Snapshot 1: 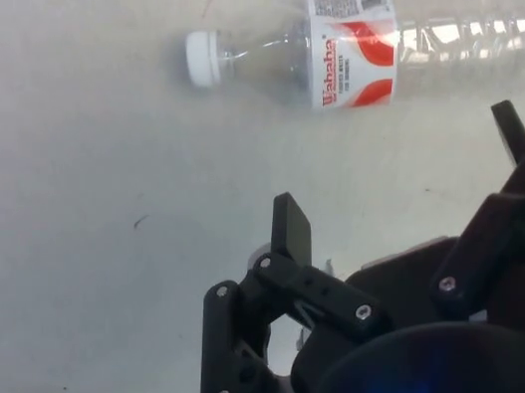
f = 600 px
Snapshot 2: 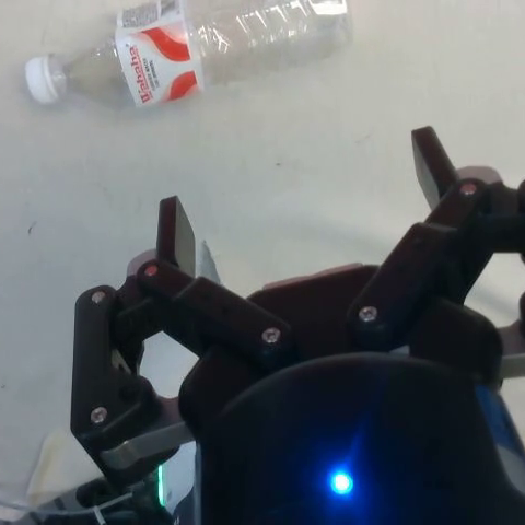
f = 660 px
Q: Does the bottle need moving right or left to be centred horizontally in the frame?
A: right
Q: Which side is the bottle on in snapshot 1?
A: right
